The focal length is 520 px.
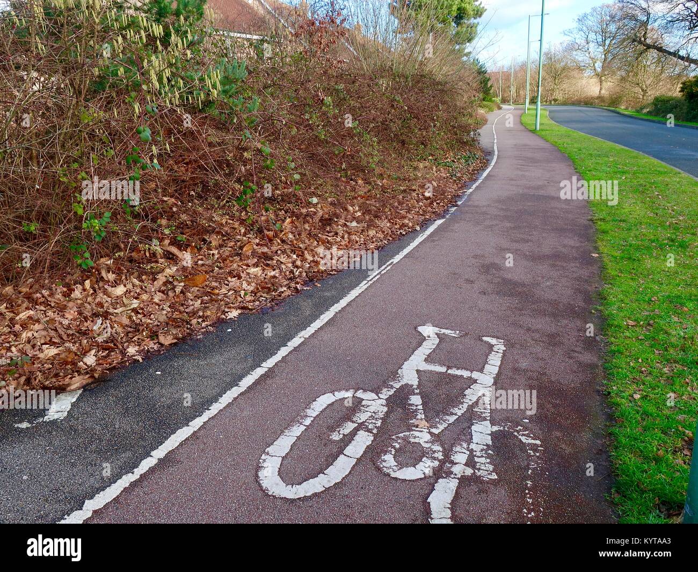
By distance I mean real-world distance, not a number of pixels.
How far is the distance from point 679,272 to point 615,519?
566cm

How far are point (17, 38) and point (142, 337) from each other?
393 centimetres

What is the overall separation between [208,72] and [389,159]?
8059 millimetres

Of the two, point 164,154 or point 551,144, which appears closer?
point 164,154

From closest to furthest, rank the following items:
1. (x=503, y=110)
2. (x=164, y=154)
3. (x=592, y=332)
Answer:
(x=592, y=332) → (x=164, y=154) → (x=503, y=110)

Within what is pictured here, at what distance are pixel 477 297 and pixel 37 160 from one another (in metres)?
5.87

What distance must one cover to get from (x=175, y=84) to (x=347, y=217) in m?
4.33

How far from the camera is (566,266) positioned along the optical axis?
8.30m

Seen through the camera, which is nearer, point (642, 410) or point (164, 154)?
point (642, 410)

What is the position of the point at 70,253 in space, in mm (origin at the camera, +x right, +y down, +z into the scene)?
(-3527, -414, 6520)

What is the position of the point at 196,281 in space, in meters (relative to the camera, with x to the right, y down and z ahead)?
(-2.09, -0.07, 7.05)

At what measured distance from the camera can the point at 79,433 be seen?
411 cm

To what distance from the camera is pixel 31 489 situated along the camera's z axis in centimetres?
350

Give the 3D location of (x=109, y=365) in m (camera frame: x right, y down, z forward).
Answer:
(-2.39, 0.79, 5.14)

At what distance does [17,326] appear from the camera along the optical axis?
552cm

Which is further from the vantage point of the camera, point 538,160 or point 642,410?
point 538,160

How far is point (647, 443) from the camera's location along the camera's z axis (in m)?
3.96

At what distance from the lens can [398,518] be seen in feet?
10.7

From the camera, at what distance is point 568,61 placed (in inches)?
2886

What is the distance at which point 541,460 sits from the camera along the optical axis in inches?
151

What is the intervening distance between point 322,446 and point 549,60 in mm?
84083

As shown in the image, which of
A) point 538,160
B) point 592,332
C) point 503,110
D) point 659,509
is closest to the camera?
point 659,509

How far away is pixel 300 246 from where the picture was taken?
879 centimetres
